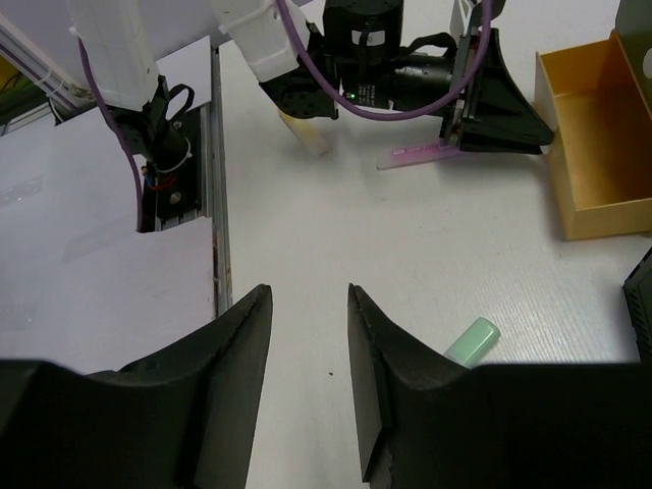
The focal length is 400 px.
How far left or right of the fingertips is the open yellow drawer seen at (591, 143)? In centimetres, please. From here, 27.5 cm to the right.
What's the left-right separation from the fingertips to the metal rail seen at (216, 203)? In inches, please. Approximately 5.8 in to the left.
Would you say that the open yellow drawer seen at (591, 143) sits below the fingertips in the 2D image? No.
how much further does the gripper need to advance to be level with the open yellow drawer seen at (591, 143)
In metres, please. 0.260 m ahead.
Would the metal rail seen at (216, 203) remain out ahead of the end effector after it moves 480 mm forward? No.
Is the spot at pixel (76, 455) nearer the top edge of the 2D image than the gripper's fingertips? No.
